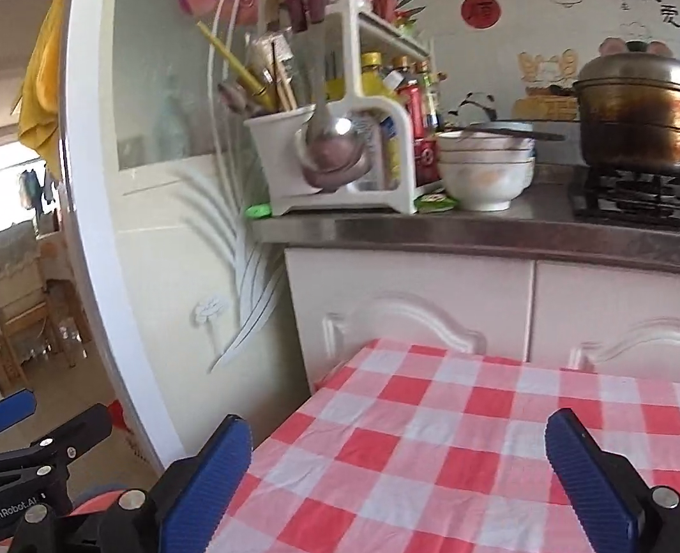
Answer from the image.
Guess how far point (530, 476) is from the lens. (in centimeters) 30.8 centimeters
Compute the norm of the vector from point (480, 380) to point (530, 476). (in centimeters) 17.7 centimeters
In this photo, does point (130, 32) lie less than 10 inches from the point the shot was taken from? no
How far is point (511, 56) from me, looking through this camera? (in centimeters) 80.4 centimeters
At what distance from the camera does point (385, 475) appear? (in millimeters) 353 millimeters
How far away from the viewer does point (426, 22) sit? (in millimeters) 882 millimeters
